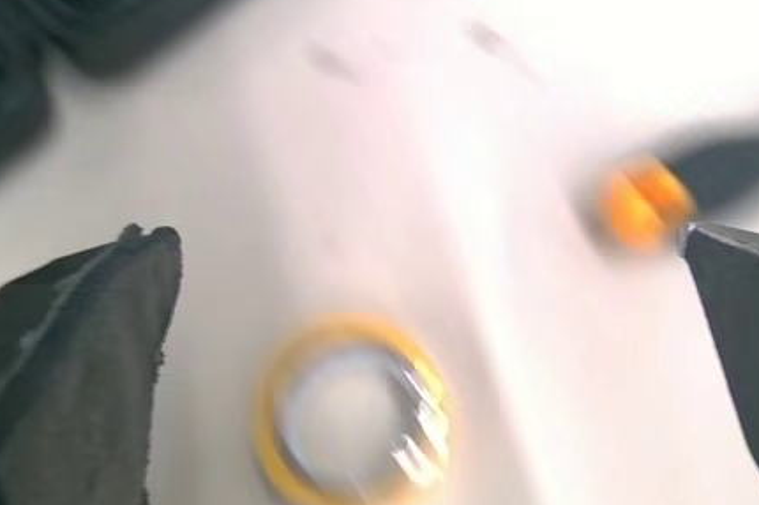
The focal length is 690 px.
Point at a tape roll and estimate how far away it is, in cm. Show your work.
Location: (352, 419)
Endpoints: (255, 419), (450, 419)
Apparent span = 450 - 255 = 195 px
Actual span ~ 4.7 cm
Distance from the camera = focal length * actual span / apparent span = 690 * 4.7 / 195 = 16.6 cm
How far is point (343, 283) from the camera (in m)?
0.185
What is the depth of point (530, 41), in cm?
21.6
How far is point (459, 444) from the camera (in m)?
0.168
